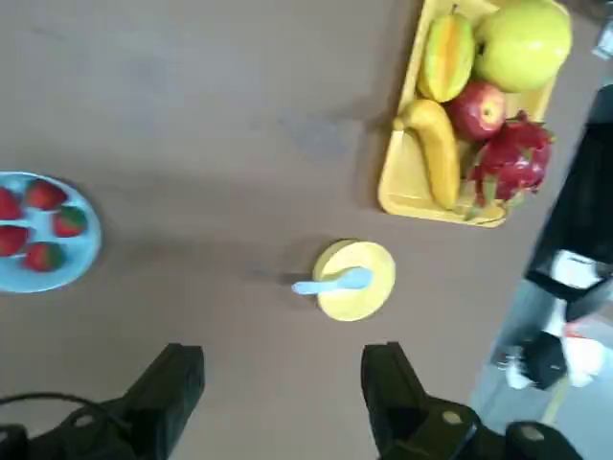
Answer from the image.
Question: Find the distance between the spoon near (330,282) and the camera.
A. 0.813 m
B. 2.188 m
C. 0.496 m
D. 1.334 m
Answer: C

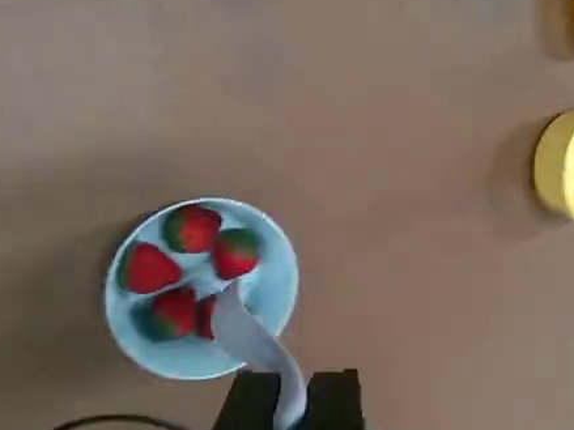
Question: Find the distance between the blue bowl near (268,293) and the camera.
A. 0.358 m
B. 0.703 m
C. 1.381 m
D. 0.182 m
Answer: A

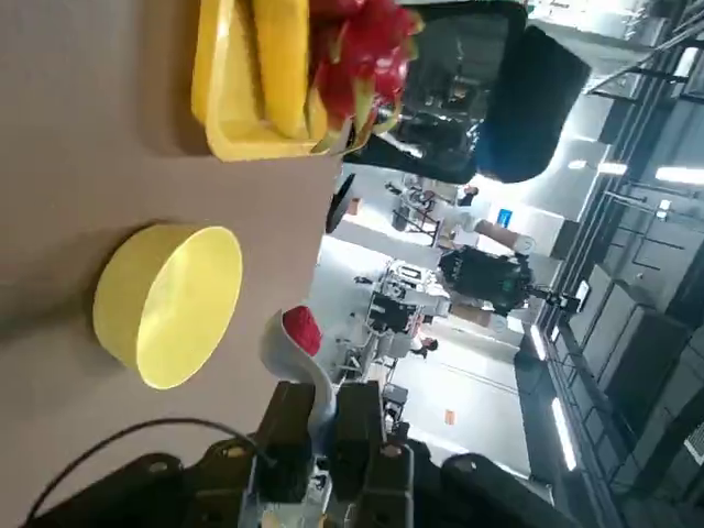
Question: Find the distance between the spot at (345,206) and the camera.
A. 1.275 m
B. 2.665 m
Answer: A

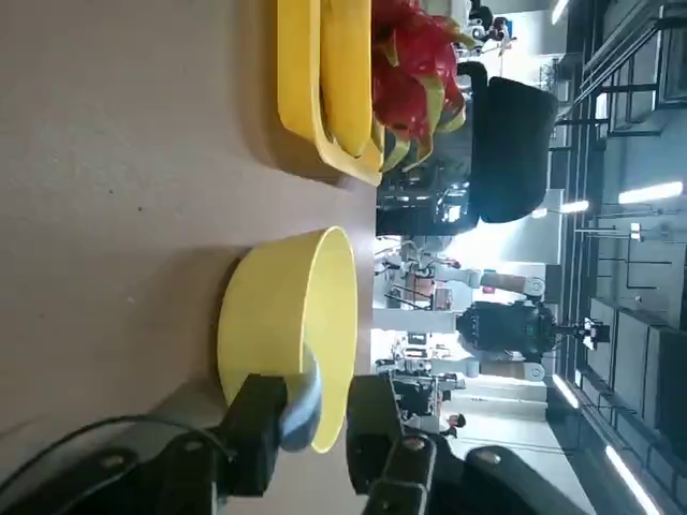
Question: Find the distance between the spot at (413,297) and the camera.
A. 11.840 m
B. 5.650 m
Answer: B

